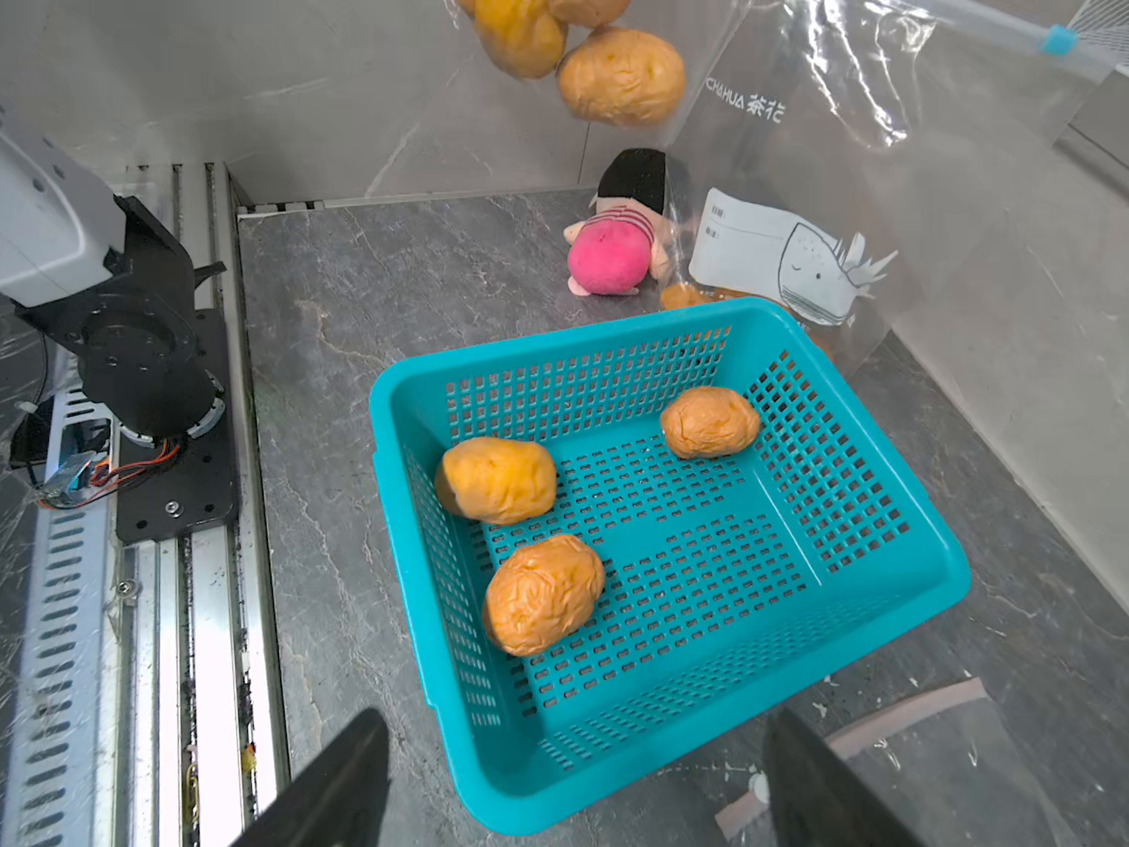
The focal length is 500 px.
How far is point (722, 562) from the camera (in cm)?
41.4
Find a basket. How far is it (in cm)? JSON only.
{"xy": [777, 554], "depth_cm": 42.7}
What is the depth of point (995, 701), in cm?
40.6
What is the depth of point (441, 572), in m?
0.29
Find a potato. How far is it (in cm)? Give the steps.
Pixel: (545, 589)
Edge pixels: (488, 633), (595, 552)
Size in pixels = sqrt((595 - 488)^2 + (633 - 552)^2) = 134 px
Real size: about 8.5 cm
Depth = focal length * real size / size in pixels = 500 * 8.5 / 134 = 31.7 cm
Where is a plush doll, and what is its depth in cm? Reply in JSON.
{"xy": [619, 243], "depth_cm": 51.0}
